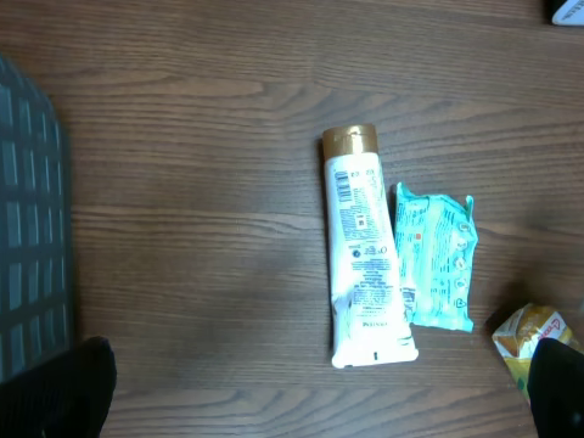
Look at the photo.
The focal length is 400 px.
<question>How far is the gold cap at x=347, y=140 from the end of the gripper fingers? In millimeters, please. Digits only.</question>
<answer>259</answer>
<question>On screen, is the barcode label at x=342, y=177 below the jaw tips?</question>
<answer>no</answer>
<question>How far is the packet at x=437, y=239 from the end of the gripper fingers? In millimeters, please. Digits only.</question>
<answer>284</answer>
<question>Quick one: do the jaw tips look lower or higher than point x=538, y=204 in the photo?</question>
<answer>lower</answer>
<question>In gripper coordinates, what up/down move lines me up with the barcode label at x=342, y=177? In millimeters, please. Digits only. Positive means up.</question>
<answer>-42</answer>
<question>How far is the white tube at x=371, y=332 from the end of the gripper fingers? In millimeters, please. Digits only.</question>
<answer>257</answer>
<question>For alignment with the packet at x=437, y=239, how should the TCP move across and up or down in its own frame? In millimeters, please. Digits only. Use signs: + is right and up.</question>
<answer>(110, -100)</answer>
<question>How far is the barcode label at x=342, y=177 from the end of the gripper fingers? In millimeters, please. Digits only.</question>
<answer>248</answer>
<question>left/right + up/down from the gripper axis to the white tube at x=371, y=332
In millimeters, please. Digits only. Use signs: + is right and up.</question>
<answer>(49, -164)</answer>
